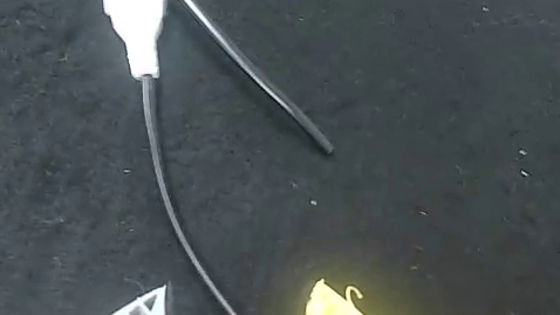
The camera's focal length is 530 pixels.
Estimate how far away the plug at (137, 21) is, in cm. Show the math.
Actual size ≈ 1.9 cm
Edges: (111, 21), (162, 21)
Size in the image = 162 − 111 = 51 px
Depth = focal length × actual size ÷ size in the image = 530 × 1.9 ÷ 51 = 19.7 cm
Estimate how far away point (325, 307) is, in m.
0.112
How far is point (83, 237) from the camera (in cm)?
17.6
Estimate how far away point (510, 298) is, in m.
0.196
